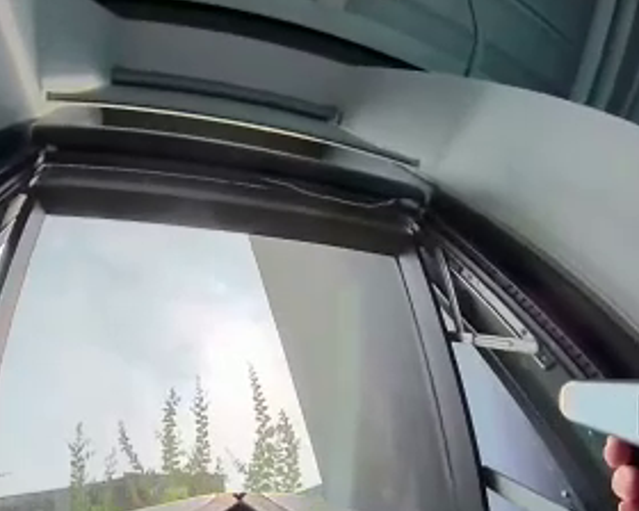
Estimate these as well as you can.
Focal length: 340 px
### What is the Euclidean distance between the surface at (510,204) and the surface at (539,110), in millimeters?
156 mm

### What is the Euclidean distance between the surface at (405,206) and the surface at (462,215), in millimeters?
102 mm

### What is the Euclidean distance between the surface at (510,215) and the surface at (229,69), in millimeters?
938 mm

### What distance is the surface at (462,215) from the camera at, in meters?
0.622 m

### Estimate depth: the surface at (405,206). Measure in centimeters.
64.4 cm

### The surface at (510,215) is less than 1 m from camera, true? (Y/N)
Y

